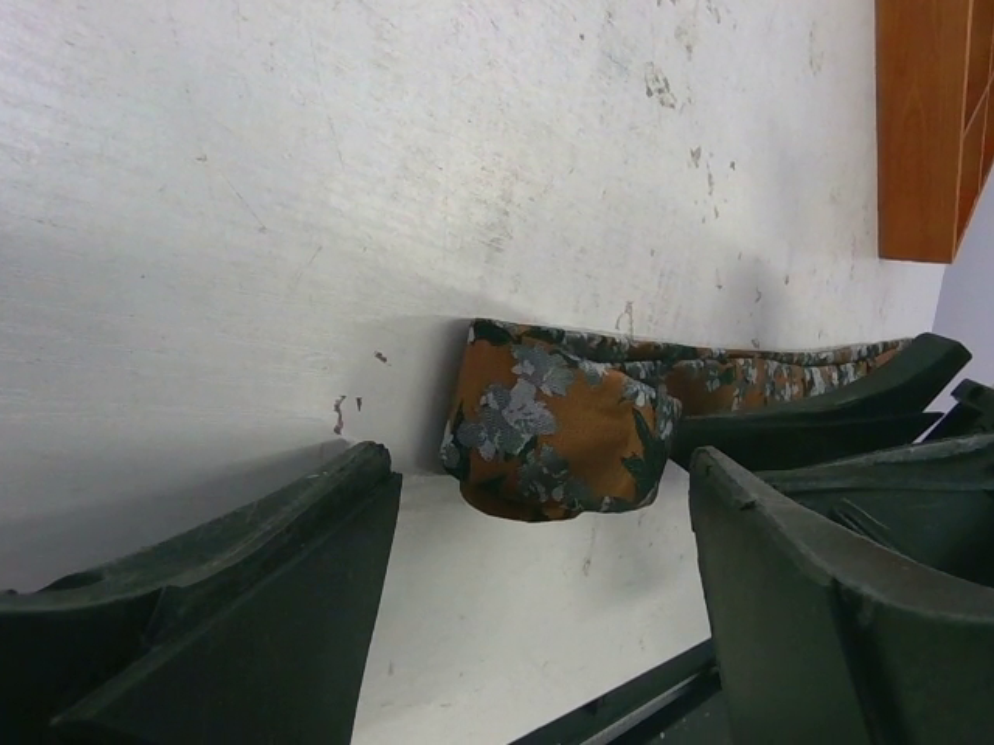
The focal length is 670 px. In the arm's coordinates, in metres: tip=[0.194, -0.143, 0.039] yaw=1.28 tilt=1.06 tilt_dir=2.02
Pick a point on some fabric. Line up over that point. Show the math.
Fabric: pixel (572, 404)
Going straight down, the gripper lands at: (529, 454)
Error right in the picture: about 0.011 m
Error up in the picture: about 0.009 m
Picture right, in the arm's axes = (cos(yaw), sin(yaw)) = (cos(1.28), sin(1.28)) = (0.287, 0.958)
Picture up, in the arm's axes = (-sin(yaw), cos(yaw)) = (-0.958, 0.287)
Move = error right * picture right + error up * picture up = 0.011 * (0.287, 0.958) + 0.009 * (-0.958, 0.287) = (-0.005, 0.013) m
Target = tip + move = (0.194, -0.143) + (-0.005, 0.013) = (0.189, -0.130) m
Distance to move = sqrt((-0.005)^2 + 0.013^2) = 0.014 m
Lined up before moving (within 0.02 m)? 0.014 < 0.02, so yes
